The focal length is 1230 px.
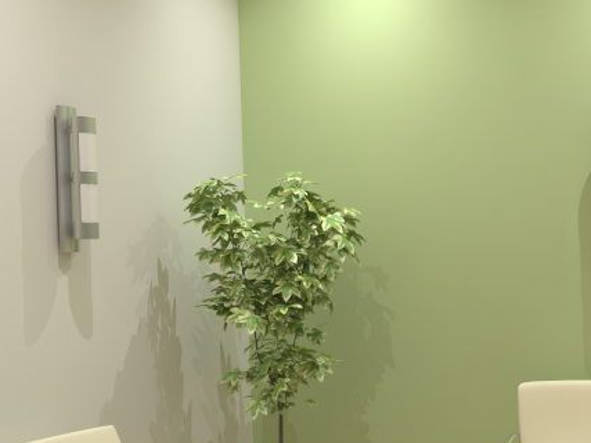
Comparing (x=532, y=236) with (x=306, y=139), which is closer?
(x=532, y=236)

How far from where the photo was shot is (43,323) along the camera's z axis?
4.84 metres

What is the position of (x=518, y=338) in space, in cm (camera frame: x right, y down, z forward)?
(106, 56, 579)

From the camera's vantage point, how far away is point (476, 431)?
5865 mm

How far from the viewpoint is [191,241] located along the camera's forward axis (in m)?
5.90

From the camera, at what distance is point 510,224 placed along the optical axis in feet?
19.1

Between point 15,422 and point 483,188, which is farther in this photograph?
point 483,188

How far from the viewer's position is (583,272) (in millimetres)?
5665

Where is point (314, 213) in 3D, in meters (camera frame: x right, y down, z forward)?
(0.09, -0.04, 5.74)

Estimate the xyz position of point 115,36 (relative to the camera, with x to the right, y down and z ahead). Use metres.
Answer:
(-0.77, -0.80, 5.40)

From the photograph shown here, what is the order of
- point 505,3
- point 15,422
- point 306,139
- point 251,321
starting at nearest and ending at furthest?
point 15,422
point 251,321
point 505,3
point 306,139

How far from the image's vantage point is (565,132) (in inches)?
225

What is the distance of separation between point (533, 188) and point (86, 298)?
2.14 meters

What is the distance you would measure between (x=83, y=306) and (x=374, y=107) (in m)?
1.87

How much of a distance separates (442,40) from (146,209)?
65.7 inches

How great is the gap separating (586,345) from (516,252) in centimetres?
55

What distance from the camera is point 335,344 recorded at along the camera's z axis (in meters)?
6.18

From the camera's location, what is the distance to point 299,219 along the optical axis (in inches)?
223

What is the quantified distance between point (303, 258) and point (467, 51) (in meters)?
1.28

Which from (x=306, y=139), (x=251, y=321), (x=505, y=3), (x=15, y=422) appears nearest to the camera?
(x=15, y=422)

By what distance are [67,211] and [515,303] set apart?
7.11 feet

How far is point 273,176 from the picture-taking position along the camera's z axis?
635 centimetres

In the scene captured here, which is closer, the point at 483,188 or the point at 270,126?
the point at 483,188
